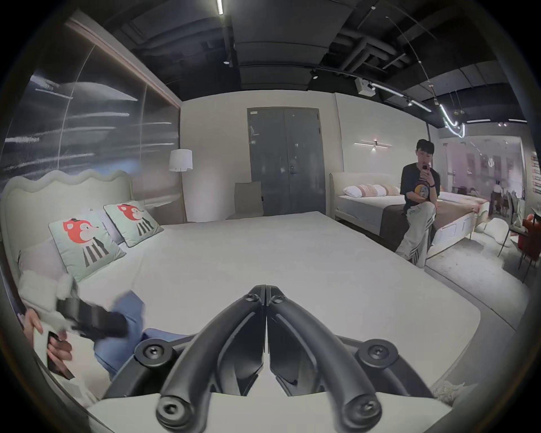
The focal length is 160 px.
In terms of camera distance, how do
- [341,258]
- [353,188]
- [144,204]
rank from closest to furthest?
[341,258]
[144,204]
[353,188]

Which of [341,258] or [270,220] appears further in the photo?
[270,220]

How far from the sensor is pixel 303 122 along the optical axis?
2.744 metres

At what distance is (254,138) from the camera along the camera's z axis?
108.32 inches

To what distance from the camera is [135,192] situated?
4.750 ft

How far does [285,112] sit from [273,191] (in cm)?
158.2

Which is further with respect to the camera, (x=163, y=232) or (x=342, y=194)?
(x=342, y=194)

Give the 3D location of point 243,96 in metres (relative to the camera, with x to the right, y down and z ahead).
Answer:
(-0.529, -2.375, 2.536)

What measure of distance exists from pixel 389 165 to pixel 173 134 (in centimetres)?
469.1

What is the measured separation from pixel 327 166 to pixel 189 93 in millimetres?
3298

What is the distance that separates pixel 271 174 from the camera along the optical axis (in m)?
2.912

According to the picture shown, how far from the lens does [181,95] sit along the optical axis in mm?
2401

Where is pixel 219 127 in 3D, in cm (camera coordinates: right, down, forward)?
(-97.8, -170.6, 264.1)

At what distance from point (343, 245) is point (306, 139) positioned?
270.6 cm

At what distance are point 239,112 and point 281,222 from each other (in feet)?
8.448

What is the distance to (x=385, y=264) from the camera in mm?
478

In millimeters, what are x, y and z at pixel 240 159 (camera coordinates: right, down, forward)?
(-555, -1064, 2804)

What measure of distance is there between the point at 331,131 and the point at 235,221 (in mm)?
2789

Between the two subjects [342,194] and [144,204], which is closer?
[144,204]

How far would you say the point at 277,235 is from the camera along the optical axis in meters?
0.922

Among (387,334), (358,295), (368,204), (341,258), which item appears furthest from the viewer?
(368,204)

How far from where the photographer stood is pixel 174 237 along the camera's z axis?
1015mm

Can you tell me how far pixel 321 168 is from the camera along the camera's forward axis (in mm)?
2961
